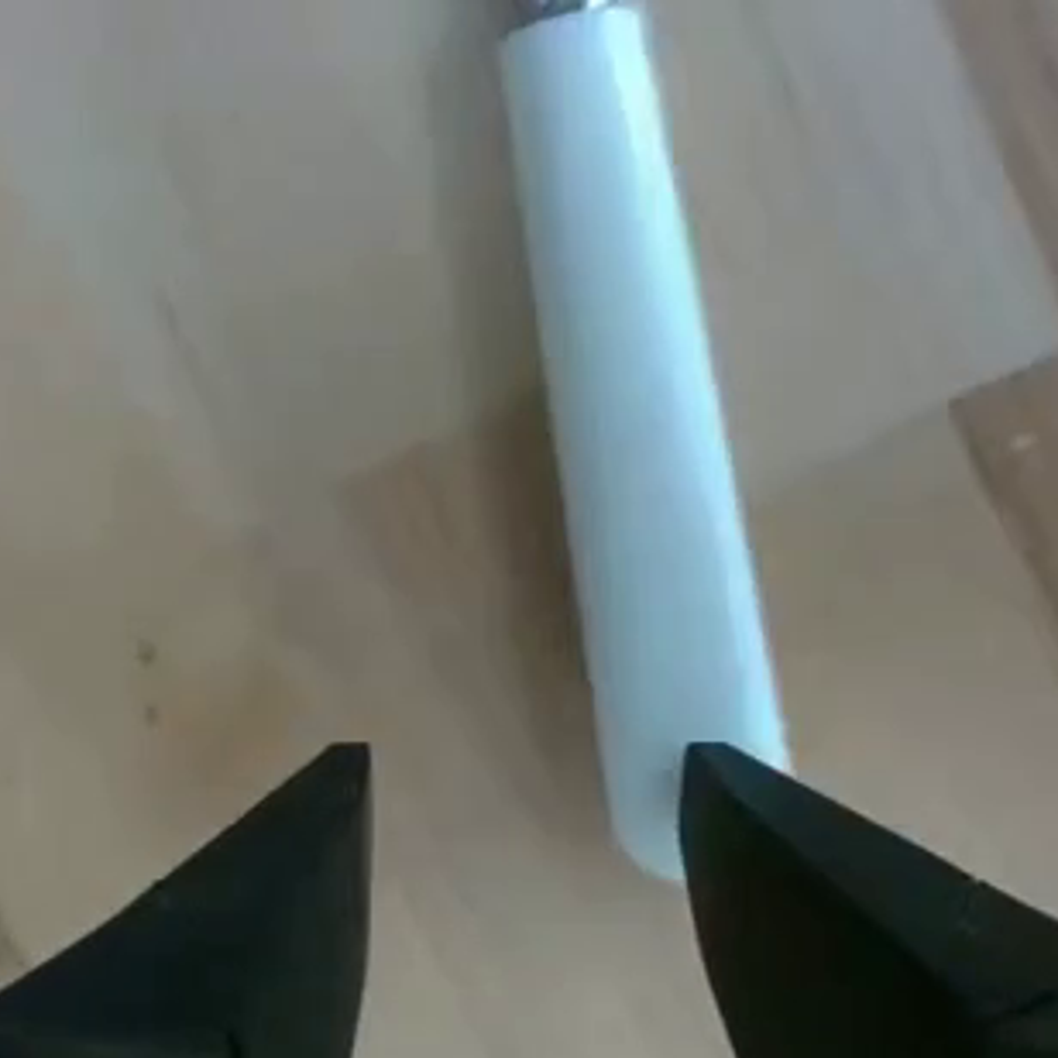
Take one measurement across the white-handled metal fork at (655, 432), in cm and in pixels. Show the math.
True span ≈ 1.6 cm
Edge pixels: (554, 450), (723, 421)
Span in pixels = sqrt((723 - 554)^2 + (450 - 421)^2) = 171 px
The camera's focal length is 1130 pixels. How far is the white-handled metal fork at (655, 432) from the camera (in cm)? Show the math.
Depth = focal length * true span / span in pixels = 1130 * 1.6 / 171 = 10.6 cm
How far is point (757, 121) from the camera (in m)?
0.108
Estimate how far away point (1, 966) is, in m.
0.134
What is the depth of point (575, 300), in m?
0.104
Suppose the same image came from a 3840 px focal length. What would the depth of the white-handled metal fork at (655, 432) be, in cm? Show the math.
Depth = focal length * true span / span in pixels = 3840 * 1.6 / 171 = 35.9 cm
